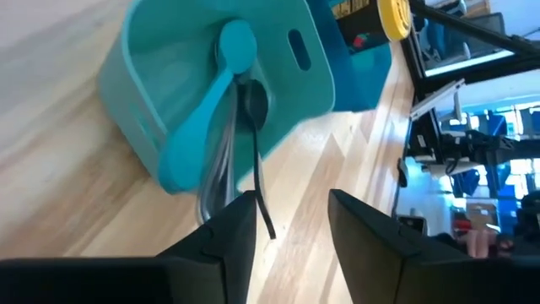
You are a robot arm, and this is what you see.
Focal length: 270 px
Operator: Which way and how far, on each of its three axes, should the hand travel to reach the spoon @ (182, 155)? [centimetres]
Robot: left: 4.4, up: 1.9 and forward: 0.2
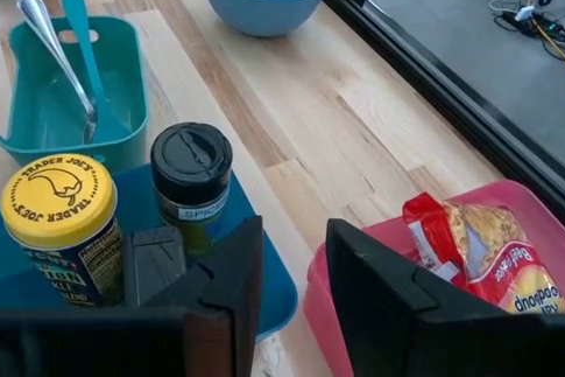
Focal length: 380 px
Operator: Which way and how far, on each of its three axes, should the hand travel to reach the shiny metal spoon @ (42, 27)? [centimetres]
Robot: left: 18.7, up: 5.5 and forward: 22.7
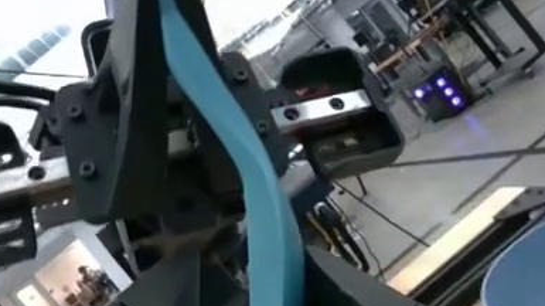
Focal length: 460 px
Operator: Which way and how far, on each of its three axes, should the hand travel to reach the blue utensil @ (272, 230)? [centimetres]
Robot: right: 0.3, up: 1.3 and back: 0.9
